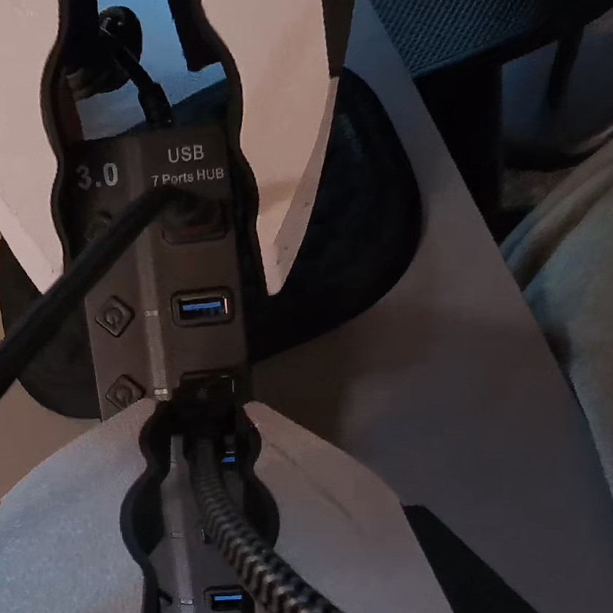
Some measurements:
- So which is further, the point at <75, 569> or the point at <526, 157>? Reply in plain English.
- The point at <526, 157>, by depth.
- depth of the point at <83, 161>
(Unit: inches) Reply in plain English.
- About 6.3 inches.
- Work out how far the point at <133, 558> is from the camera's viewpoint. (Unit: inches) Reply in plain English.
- Somewhere near 3.0 inches.
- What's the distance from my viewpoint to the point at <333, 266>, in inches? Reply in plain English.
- Estimated at 9.1 inches.
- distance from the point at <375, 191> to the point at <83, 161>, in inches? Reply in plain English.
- Somewhere around 4.5 inches.
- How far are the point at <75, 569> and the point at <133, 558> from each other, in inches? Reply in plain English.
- ~0.3 inches
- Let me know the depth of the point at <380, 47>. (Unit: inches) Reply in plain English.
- About 11.6 inches.
